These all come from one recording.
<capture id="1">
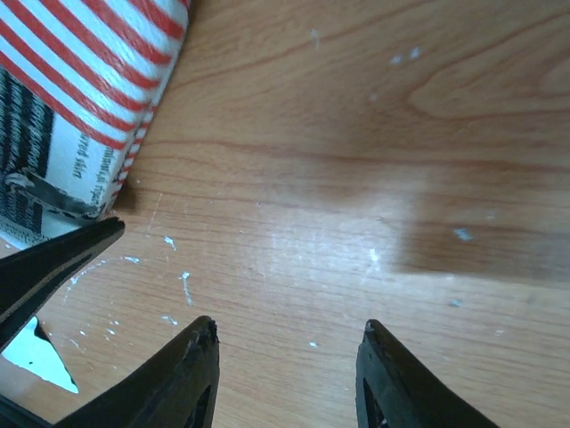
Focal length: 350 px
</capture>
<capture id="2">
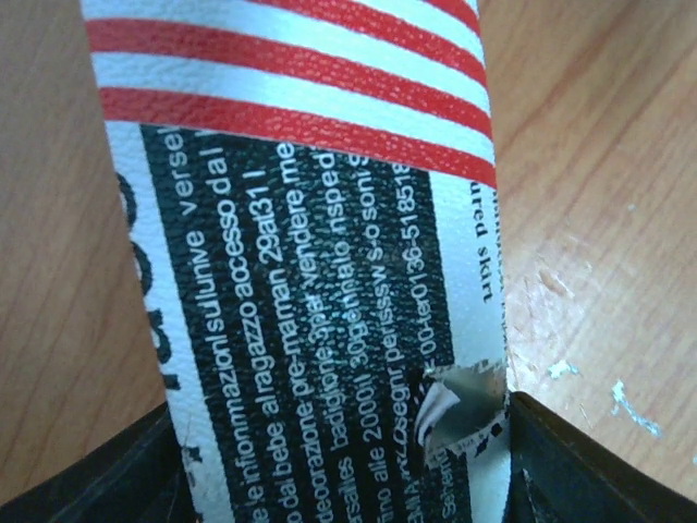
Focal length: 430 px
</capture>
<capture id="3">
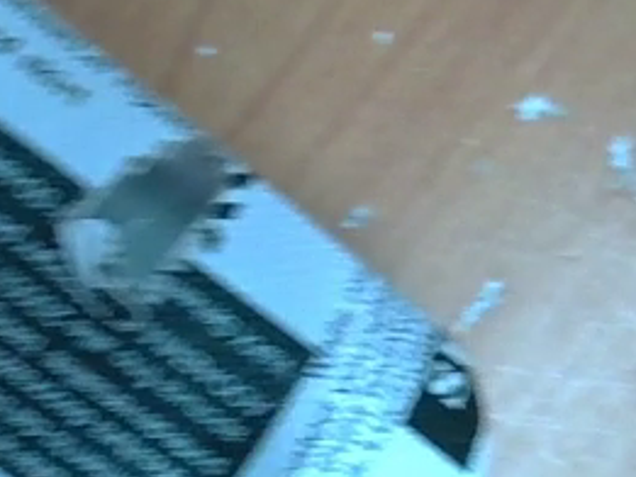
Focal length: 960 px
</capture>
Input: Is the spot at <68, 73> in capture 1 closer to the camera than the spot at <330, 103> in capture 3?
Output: yes
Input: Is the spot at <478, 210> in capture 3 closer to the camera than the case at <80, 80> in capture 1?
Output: no
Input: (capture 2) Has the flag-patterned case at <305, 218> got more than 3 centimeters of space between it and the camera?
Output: yes
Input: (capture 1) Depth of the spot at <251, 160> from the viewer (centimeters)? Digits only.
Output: 11.4
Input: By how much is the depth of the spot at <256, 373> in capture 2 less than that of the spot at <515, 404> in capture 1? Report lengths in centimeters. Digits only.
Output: 4.8
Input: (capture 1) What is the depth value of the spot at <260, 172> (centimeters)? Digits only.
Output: 11.5
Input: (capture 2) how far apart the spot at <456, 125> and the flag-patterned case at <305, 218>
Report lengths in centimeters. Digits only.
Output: 2.7
